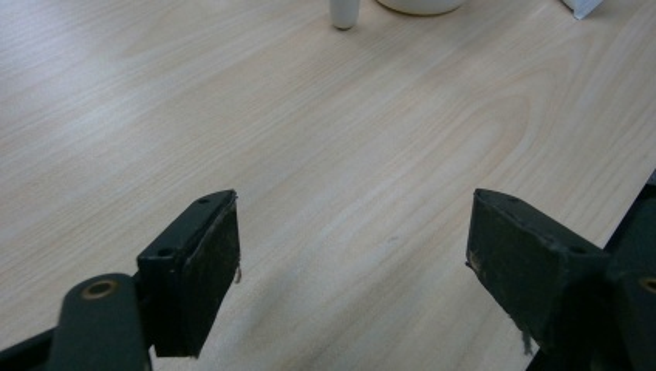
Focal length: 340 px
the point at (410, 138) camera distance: 15.9 cm
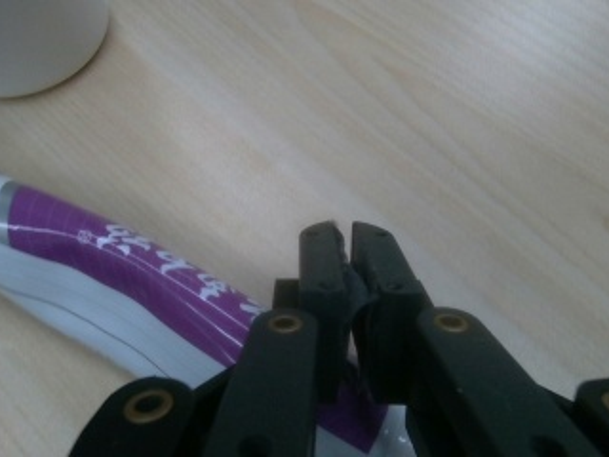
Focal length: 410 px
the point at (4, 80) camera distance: 14.0 cm
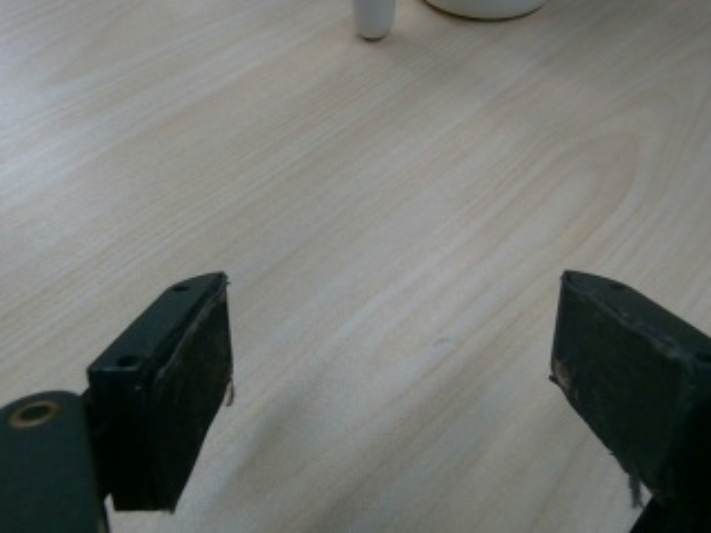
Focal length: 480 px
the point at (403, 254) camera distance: 14.5 cm
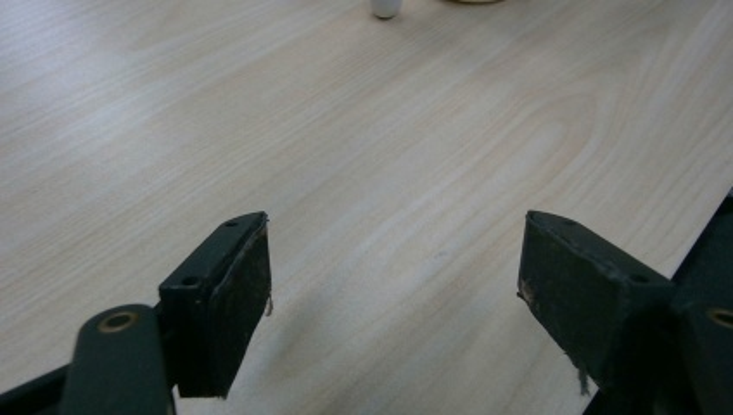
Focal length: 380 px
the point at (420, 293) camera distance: 12.0 cm
